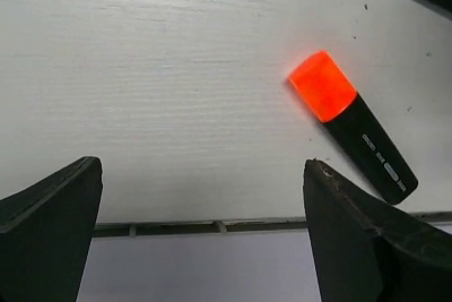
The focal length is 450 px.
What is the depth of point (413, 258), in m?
0.067
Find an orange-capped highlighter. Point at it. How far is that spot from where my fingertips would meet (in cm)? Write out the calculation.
Where the fingertips would meet: pixel (200, 167), depth: about 14.9 cm
Orange-capped highlighter: pixel (319, 79), depth: about 24.7 cm
Ahead = object depth - fingertip depth = 24.7 - 14.9 = 9.8 cm
Right of the fingertips: about 6.3 cm
Down from the fingertips: about -3.8 cm
Distance = sqrt(ahead^2 + right^2 + down^2) = sqrt(9.8^2 + 6.3^2 + (-3.8)^2) = 12.3 cm
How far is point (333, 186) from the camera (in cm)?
11.5
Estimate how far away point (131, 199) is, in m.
0.253
